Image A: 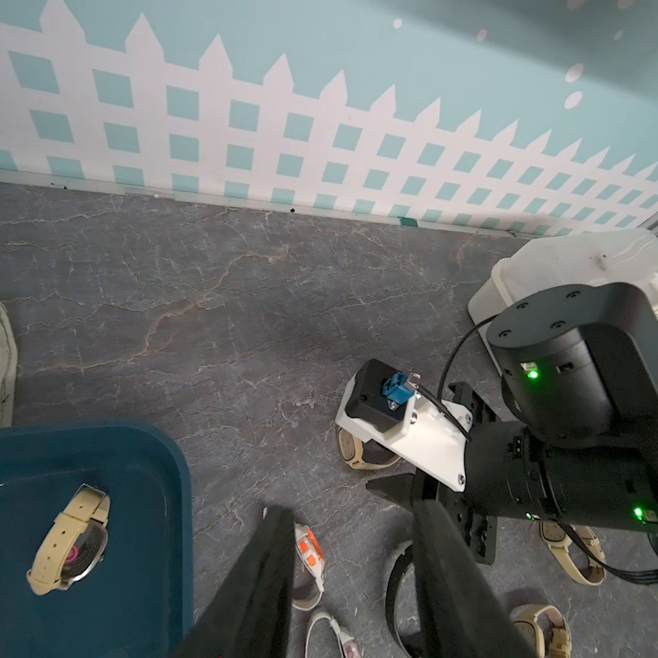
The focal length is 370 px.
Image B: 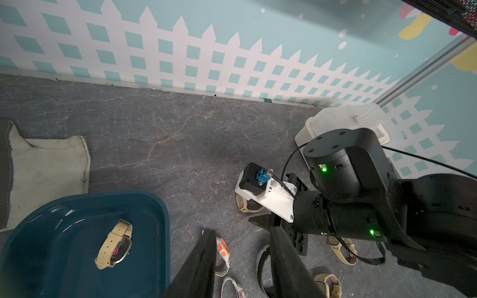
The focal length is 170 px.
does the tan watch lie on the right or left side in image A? left
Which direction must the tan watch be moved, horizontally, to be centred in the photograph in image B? right
